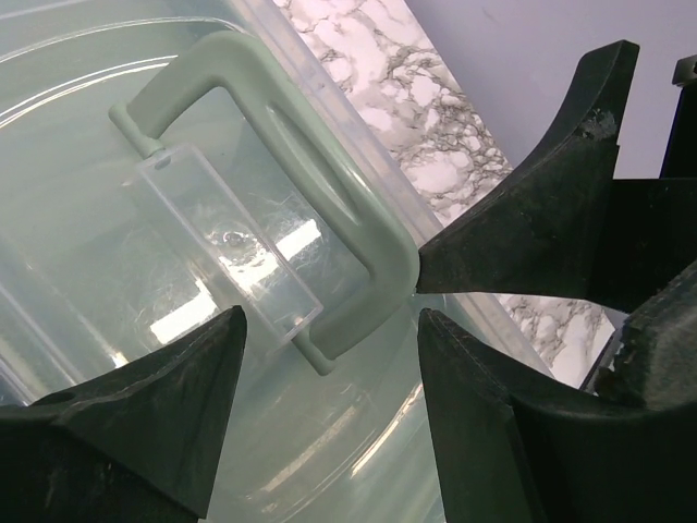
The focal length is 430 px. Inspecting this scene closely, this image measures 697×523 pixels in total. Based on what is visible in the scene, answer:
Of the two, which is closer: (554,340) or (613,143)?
(613,143)

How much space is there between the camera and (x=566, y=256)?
161mm

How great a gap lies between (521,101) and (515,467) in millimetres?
609

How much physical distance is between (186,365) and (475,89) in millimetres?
619

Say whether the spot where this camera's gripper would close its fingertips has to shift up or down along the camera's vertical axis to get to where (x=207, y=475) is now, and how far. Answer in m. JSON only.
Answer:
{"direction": "down", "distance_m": 0.036}

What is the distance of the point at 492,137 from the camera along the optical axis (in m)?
0.611

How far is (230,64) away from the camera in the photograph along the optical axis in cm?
13.6

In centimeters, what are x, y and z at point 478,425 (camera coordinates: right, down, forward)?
(2.5, 3.1, 8.4)

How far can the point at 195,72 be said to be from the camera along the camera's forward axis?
142 millimetres

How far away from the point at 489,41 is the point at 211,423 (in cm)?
60.9

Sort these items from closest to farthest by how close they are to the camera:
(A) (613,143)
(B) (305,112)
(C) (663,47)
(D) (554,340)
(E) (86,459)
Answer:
(E) (86,459) < (B) (305,112) < (A) (613,143) < (C) (663,47) < (D) (554,340)

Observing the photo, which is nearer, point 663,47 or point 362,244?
point 362,244

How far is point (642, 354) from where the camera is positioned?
6.7cm

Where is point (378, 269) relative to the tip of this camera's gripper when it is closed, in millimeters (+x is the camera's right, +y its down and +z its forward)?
(15, -18, -5)

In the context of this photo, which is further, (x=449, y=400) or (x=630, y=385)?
(x=449, y=400)

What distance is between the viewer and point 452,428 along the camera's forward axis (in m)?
0.103

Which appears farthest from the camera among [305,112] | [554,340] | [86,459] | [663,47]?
[554,340]

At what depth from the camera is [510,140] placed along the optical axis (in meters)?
0.612

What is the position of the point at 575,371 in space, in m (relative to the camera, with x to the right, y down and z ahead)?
(0.293, 0.136, 0.553)

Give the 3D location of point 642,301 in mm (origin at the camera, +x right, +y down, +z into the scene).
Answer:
(104, 12, 150)

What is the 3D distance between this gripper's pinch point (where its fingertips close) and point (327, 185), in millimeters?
46

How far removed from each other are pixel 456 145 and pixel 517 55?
0.459 feet

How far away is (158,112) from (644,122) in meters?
0.554

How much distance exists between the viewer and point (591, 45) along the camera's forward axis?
49.3 cm

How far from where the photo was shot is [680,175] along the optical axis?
153 millimetres

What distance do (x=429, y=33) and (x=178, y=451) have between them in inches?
25.97

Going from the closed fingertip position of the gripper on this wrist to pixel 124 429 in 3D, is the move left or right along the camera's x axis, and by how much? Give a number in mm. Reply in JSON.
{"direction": "left", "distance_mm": 31}
